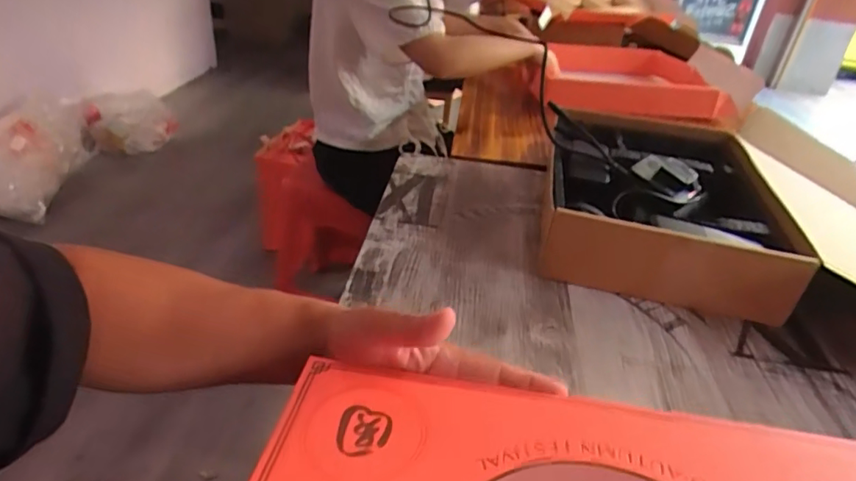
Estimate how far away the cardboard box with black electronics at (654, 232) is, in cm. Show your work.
Opposite edges: (544, 198), (820, 261)
True size: about 34.9 cm
Apparent size = sqrt((820 - 544)^2 + (261 - 198)^2) = 283 px
Focal length: about 550 px
Distance from the camera = focal length * true size / apparent size = 550 * 34.9 / 283 = 67.8 cm
